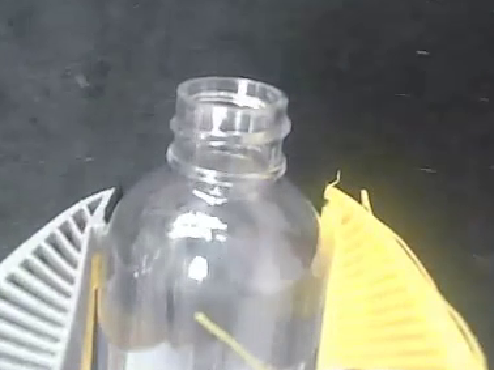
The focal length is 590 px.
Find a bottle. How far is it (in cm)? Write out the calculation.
Pixel: (212, 289)
Opposite edges: (102, 262), (324, 262)
Size in pixels = 324 - 102 = 222 px
Actual size ≈ 4.1 cm
Depth = focal length × actual size / size in pixels = 590 × 4.1 / 222 = 10.9 cm
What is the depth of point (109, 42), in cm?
14.8
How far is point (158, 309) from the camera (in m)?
0.10
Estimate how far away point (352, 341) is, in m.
0.09
